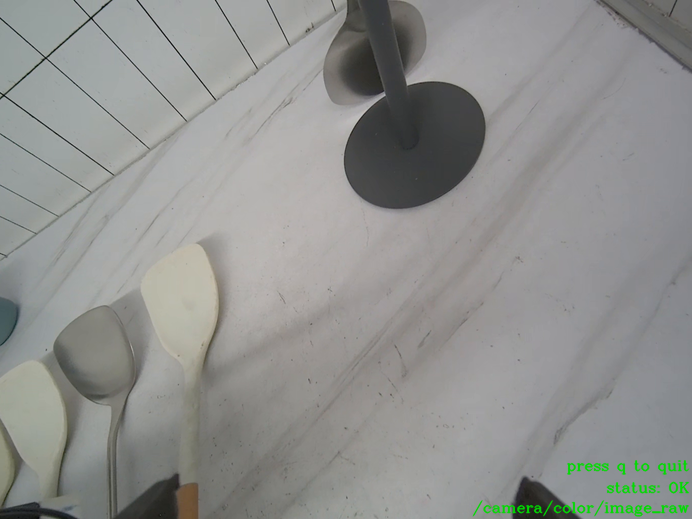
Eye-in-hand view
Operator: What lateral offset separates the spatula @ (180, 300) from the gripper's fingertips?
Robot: Left 7.4 inches
